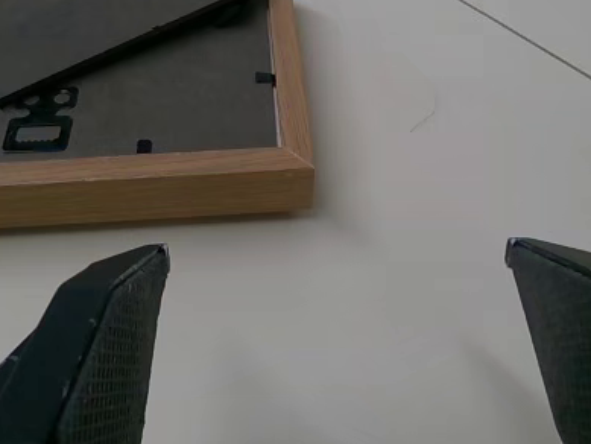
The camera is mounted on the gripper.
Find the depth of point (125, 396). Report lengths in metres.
Approx. 0.078 metres
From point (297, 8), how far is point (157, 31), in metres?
Approx. 0.082 metres
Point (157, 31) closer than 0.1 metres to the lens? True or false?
False
